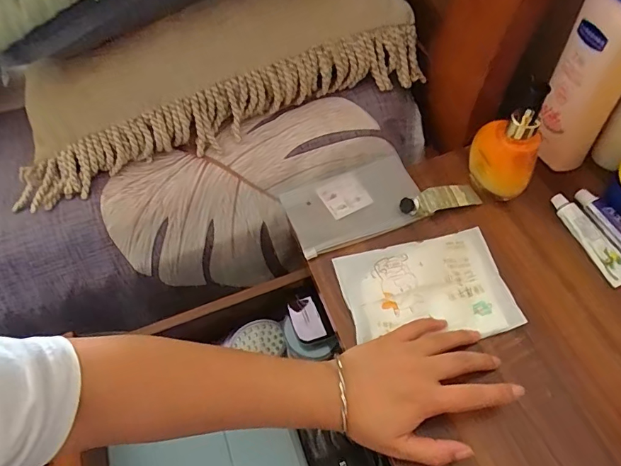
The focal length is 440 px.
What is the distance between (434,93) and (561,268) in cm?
27.3

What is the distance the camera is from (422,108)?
1.957 feet

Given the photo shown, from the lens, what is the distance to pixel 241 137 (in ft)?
1.74

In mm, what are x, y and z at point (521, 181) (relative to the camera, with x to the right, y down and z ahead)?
(209, -51, 437)

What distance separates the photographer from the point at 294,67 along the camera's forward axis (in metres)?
0.50

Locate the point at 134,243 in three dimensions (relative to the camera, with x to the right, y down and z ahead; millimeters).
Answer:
(-203, 13, 508)

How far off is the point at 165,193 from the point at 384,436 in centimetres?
34.3

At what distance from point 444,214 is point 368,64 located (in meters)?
0.20

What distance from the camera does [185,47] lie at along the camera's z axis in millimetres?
555

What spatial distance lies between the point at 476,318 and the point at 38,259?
1.519ft

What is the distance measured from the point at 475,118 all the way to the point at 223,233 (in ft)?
1.08

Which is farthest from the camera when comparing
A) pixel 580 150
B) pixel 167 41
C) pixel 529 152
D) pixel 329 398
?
pixel 167 41

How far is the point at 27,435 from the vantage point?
0.866ft

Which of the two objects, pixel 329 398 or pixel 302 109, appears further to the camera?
pixel 302 109

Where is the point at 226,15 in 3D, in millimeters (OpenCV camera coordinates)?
(-100, -258, 524)

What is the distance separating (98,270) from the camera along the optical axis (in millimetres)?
510

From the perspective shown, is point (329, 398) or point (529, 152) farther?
point (529, 152)

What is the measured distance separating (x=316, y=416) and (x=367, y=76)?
1.269 feet

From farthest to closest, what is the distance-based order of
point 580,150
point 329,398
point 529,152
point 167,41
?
point 167,41 > point 580,150 > point 529,152 > point 329,398

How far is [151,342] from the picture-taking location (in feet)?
1.11

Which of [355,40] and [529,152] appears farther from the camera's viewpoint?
[355,40]

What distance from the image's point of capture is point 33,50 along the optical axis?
452 mm

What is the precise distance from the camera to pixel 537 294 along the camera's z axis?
0.42m
